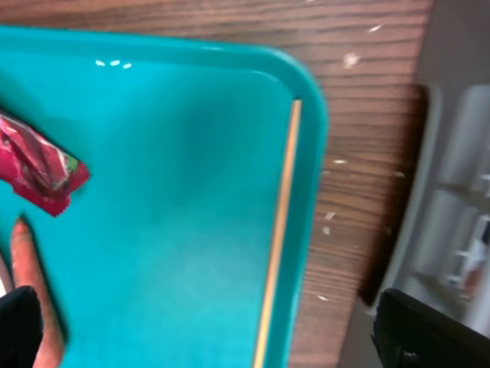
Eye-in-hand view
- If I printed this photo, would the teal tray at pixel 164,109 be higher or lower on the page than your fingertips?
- In the photo, the teal tray at pixel 164,109 appears higher than the fingertips.
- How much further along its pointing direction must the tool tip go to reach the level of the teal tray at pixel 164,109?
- About 0.166 m, forward only.
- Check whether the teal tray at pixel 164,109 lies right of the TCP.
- no
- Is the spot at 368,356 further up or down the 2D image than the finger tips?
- In the 2D image, the spot at 368,356 appears further down.
